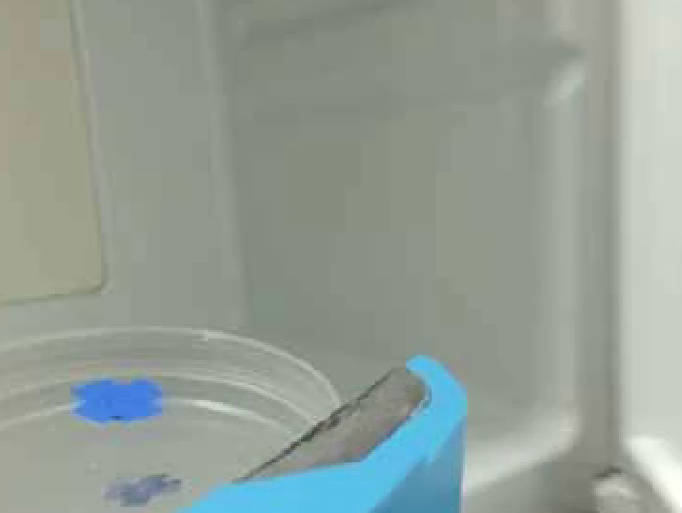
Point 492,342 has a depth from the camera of 35 cm.
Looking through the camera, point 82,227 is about 49 cm away.
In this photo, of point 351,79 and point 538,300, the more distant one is point 351,79.
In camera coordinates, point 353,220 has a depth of 43 cm.
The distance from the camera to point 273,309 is 51 cm.
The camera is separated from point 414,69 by 37 cm.
